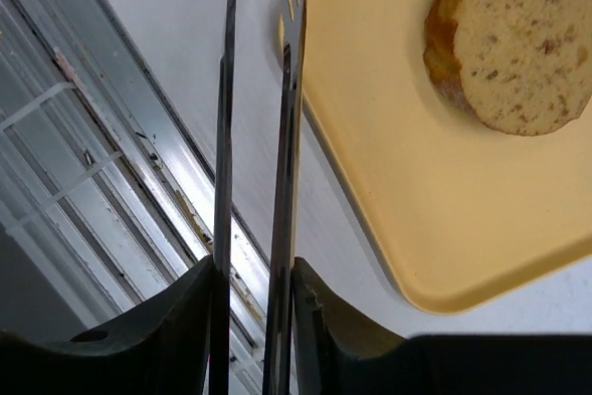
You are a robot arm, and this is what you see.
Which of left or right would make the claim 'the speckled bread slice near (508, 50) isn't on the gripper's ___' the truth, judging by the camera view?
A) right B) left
B
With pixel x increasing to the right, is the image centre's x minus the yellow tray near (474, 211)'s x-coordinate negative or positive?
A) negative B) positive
A
